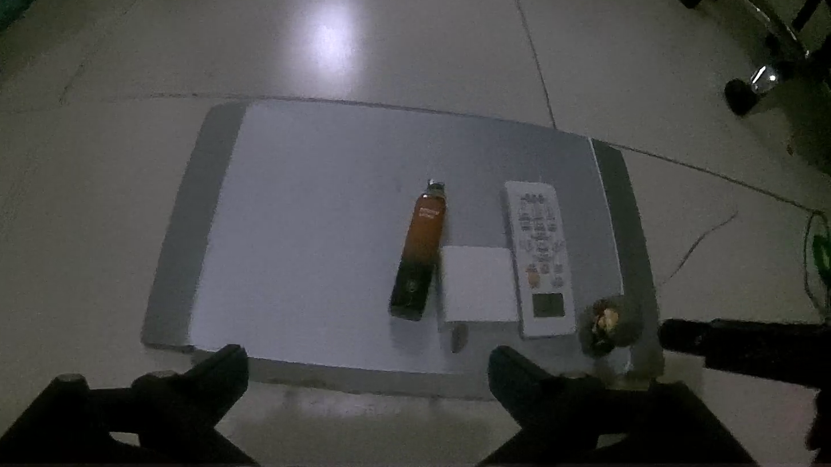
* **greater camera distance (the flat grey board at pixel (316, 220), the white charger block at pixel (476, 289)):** flat grey board
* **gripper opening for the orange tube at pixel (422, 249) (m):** 0.028
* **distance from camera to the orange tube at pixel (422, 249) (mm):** 323
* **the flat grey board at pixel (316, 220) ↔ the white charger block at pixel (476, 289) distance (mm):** 142
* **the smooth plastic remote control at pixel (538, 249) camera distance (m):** 0.334
